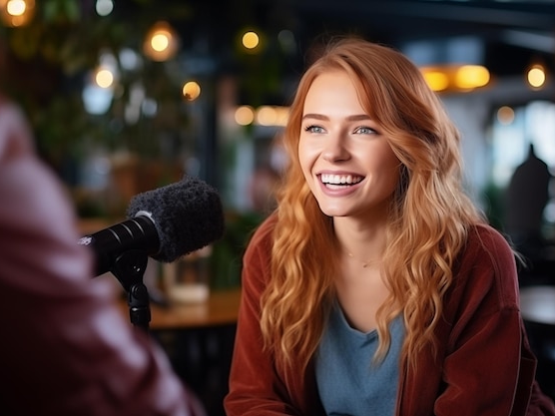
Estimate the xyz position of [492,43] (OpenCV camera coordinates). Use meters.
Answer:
(2.94, -2.25, 12.53)

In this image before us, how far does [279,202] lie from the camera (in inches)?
84.6

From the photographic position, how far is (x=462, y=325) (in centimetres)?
183

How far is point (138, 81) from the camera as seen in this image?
6.65m

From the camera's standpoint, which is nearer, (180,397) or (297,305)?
(180,397)

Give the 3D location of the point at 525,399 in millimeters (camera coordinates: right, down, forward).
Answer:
(514, 397, 1902)

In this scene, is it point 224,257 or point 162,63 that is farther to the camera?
point 162,63

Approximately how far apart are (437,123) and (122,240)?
873 mm

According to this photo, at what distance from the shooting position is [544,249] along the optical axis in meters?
6.21

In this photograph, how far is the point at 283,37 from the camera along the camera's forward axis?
8.69 metres

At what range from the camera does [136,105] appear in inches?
270

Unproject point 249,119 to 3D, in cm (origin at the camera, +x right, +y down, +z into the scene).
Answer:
(-51, -159, 1649)

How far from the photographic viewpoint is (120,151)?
7.13 m

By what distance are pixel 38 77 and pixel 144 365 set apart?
27.1 feet

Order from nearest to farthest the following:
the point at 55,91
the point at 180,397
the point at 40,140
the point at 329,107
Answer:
the point at 180,397 → the point at 329,107 → the point at 40,140 → the point at 55,91

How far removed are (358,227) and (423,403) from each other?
15.6 inches

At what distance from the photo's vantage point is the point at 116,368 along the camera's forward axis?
807mm

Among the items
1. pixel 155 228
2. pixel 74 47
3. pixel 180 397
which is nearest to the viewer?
pixel 180 397

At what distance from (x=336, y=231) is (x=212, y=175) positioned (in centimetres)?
1248

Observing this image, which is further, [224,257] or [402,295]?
[224,257]

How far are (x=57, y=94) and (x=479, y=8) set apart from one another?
145 inches

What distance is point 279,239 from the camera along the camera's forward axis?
2.05 metres

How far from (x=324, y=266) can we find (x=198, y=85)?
3.81m
